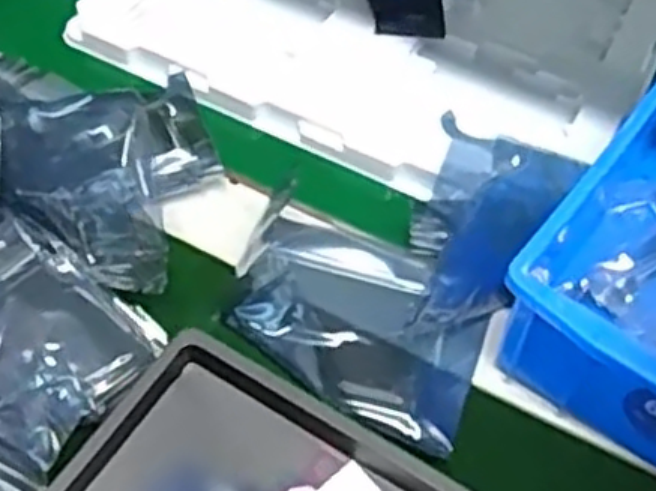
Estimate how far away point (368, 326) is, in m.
0.387
